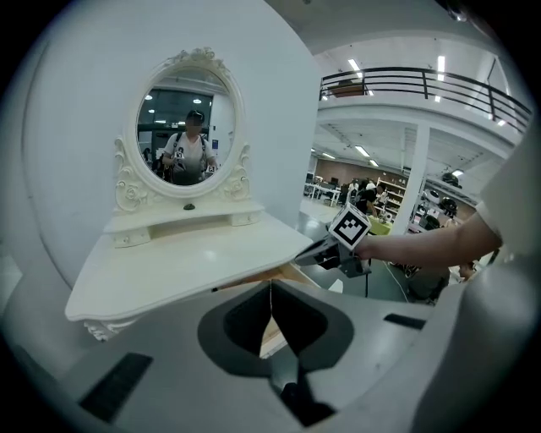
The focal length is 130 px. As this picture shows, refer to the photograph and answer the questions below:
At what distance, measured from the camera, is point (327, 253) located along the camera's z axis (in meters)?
0.269

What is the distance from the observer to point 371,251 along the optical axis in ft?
0.769

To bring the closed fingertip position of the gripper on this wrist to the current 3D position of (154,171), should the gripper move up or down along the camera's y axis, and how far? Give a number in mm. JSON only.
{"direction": "up", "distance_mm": 254}

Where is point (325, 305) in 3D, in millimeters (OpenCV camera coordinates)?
(33, 51, 62)

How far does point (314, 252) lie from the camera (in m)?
0.288

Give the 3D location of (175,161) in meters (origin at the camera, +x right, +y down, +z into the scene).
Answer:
(-0.419, -0.254, 0.473)

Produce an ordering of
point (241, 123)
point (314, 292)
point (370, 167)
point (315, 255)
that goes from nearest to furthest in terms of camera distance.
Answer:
point (314, 292) < point (315, 255) < point (241, 123) < point (370, 167)

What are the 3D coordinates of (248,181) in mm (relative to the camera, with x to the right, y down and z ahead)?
(-113, -207, 712)

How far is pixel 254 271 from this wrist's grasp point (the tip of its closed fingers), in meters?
0.325

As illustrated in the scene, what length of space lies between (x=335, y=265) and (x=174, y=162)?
71.9 cm

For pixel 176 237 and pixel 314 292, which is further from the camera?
pixel 176 237

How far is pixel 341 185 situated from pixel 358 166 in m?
1.080

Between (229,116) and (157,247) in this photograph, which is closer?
(157,247)

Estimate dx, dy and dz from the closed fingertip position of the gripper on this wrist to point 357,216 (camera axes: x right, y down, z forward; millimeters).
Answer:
(170, -55, 115)

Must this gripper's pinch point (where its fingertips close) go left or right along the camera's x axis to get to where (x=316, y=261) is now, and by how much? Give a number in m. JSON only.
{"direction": "right", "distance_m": 0.105}

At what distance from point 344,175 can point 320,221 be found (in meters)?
2.678

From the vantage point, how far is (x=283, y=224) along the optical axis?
748 millimetres

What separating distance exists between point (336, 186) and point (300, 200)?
441.5cm

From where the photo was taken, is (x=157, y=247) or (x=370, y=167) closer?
(x=157, y=247)

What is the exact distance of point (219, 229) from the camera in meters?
0.596

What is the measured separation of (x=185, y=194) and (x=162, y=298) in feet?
1.465

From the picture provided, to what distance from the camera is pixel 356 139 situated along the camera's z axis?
329.7 cm

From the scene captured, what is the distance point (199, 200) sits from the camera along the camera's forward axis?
0.590 m

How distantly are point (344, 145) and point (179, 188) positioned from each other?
5157mm

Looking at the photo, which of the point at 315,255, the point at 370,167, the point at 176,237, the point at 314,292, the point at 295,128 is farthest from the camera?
the point at 370,167

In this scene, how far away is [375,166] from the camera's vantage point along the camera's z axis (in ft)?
13.403

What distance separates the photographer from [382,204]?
14.717 ft
